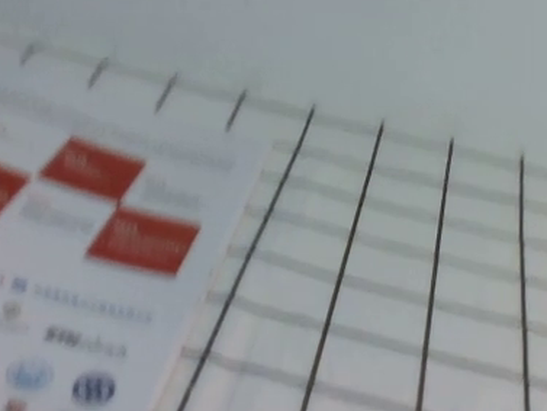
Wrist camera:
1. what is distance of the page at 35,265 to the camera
The page at 35,265 sits 417mm from the camera.
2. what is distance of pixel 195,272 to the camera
Pixel 195,272 sits 435mm from the camera.
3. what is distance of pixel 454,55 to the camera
Pixel 454,55 sits 559mm from the camera.
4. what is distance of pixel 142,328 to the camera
Pixel 142,328 sits 396mm from the camera.
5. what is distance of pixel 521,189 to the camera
Pixel 521,189 sits 552mm from the camera.
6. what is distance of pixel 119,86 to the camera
Pixel 119,86 sits 574mm from the camera.
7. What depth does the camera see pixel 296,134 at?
The estimated depth of pixel 296,134 from the camera is 563mm.
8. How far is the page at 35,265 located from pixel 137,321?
A string stretched from the page at 35,265 to pixel 137,321 would measure 57mm.
